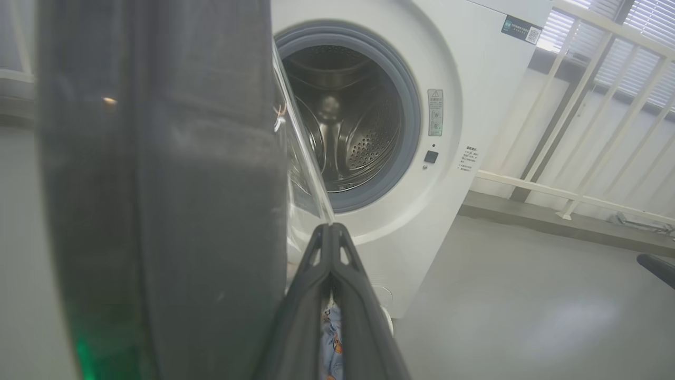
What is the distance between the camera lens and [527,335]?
0.778 meters

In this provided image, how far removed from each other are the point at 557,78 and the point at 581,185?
0.635m

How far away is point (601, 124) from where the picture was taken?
1.310m

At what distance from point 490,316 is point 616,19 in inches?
61.10

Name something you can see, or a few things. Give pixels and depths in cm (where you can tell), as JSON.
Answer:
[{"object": "washing machine door", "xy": [157, 211]}, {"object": "floor", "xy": [569, 322], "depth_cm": 85.9}]

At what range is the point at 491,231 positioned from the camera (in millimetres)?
1336

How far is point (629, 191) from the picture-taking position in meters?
1.447

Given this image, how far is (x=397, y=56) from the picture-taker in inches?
16.55

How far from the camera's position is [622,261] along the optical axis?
1356 mm

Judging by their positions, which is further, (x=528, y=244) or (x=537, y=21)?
(x=528, y=244)

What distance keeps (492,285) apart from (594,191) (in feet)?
3.659

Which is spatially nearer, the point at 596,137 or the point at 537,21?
the point at 537,21

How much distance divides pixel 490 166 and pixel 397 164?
1.258 metres

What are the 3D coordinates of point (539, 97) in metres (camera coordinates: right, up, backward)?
(1.031, 0.551, -1.305)

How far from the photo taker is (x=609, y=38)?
1.118 metres

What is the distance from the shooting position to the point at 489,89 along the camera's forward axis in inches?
16.85

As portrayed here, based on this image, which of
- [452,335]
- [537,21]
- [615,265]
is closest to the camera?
[537,21]

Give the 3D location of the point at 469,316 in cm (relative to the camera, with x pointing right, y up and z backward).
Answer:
(39.9, -34.8, -79.3)
